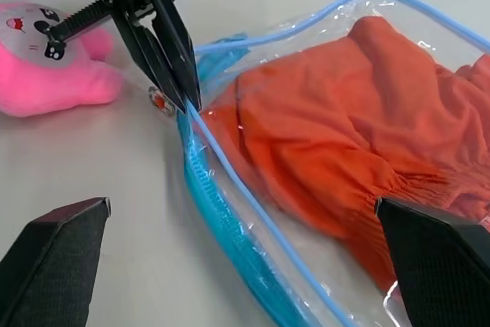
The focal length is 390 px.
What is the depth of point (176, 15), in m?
0.209
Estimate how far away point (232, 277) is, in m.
0.200
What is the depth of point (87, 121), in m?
0.280
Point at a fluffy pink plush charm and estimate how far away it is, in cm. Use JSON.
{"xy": [28, 77], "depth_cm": 23.4}
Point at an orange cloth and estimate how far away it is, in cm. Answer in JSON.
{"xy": [348, 122], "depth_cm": 22.5}
